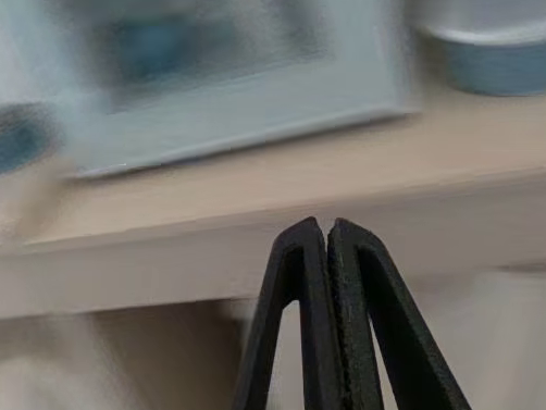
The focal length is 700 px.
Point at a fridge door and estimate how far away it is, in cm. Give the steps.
Position in the image: (223, 116)
Endpoints: (11, 32), (405, 32)
Size in pixels = 405 - 11 = 394 px
Physical size ~ 38.9 cm
Depth = focal length * physical size / size in pixels = 700 * 38.9 / 394 = 69.1 cm
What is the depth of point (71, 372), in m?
1.056
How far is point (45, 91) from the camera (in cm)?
72.9
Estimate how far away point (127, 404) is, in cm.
89.3
